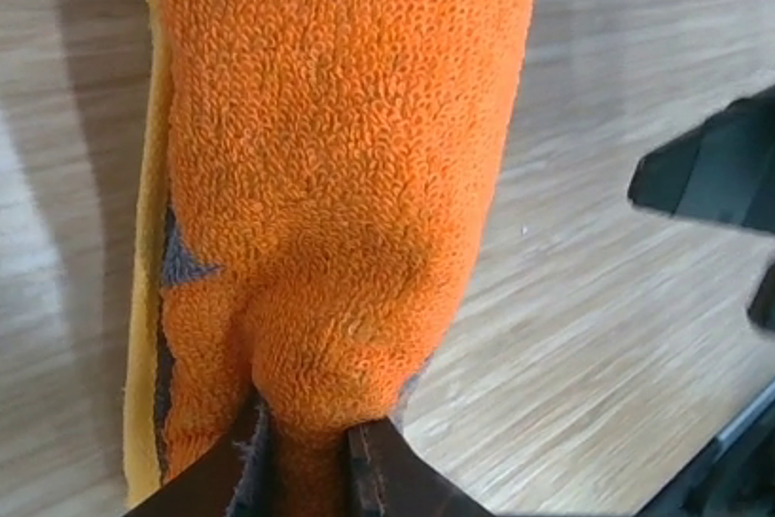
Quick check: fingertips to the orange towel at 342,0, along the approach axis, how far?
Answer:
2.1 cm
